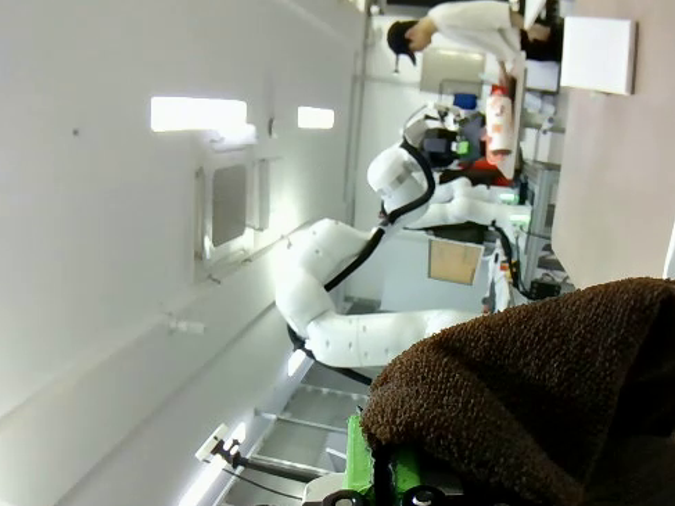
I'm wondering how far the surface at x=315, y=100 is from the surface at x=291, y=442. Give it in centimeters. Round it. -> approx 297 cm
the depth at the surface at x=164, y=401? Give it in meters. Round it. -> Its depth is about 2.72 m.
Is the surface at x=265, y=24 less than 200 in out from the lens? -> Yes
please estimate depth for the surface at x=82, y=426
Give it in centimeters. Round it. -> The depth is 205 cm.
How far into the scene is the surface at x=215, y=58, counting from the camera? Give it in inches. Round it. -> It's about 113 in away.
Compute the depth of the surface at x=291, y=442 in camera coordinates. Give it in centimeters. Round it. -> I'd say 396 cm.
